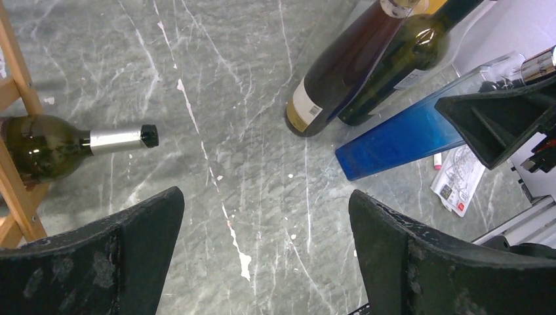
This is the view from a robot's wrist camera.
**Question:** find the forward offset of the green bottle at (417,48) from the fingertips along the gripper's axis
[cm]
**Answer:** 25

**Question:** fingertips to the gold-capped wine bottle at (336,77) under 30 cm?
**Answer:** yes

**Question:** Left/right offset of the wine rack at (19,224) with respect to the end effector? [cm]
**Answer:** 24 left

**Question:** In which lateral direction, left or right, does the green bottle at (417,48) sit relative to the gripper?
**Answer:** right

